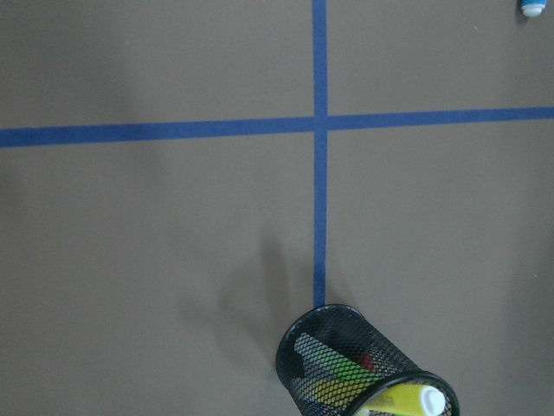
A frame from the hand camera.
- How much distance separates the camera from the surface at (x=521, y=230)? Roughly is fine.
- 0.36m
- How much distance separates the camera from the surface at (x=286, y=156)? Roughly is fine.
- 0.27m
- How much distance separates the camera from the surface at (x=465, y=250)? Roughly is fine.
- 0.34m
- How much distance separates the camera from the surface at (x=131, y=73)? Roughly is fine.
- 0.23m
